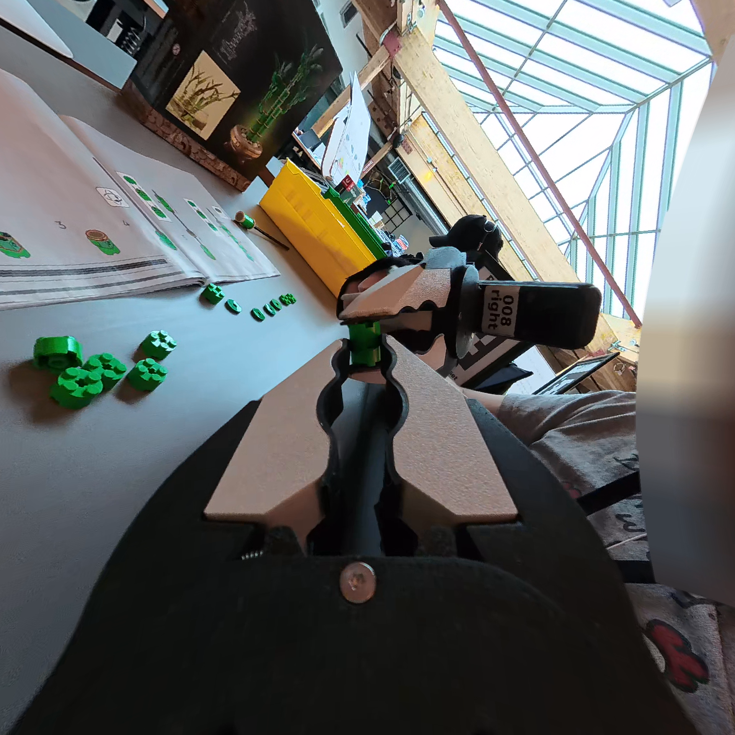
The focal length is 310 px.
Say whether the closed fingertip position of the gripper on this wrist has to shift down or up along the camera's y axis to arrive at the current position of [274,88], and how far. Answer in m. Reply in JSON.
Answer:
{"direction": "up", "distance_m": 0.401}

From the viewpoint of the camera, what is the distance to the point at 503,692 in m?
0.04

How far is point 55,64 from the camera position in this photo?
31.7 cm

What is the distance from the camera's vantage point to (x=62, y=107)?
27.8cm

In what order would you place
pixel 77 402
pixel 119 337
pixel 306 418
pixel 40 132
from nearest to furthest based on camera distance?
1. pixel 306 418
2. pixel 77 402
3. pixel 119 337
4. pixel 40 132

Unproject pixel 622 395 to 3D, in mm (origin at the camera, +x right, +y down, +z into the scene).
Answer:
(329, 36, 399)

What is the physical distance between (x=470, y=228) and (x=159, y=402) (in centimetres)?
110.5

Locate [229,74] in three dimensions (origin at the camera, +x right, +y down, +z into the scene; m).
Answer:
(-0.184, -0.391, 0.412)

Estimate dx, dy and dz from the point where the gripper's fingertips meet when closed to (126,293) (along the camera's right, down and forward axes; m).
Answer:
(-0.159, -0.035, 0.051)

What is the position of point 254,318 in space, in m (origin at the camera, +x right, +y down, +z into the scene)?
(-0.118, -0.051, 0.324)

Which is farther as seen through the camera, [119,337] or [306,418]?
[119,337]

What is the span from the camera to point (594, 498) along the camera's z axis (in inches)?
11.06

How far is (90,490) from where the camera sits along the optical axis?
0.13m

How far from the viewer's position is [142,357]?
0.18 m

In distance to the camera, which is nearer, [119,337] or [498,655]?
[498,655]

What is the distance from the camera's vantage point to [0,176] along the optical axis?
0.590 ft

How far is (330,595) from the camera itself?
0.05m

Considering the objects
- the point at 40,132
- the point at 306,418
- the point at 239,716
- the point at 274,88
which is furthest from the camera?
the point at 274,88

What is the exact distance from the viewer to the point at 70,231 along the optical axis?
0.639 ft

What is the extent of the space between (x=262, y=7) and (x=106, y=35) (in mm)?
2353

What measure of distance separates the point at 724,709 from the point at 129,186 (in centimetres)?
55.2

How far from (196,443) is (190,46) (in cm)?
48.0

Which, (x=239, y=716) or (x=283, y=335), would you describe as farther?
(x=283, y=335)

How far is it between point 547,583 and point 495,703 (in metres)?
0.02

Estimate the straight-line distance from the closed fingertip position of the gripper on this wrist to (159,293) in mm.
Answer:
179

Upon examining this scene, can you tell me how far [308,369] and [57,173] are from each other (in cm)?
24.9

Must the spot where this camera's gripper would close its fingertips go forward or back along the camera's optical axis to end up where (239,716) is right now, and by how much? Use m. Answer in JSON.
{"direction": "back", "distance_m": 0.115}
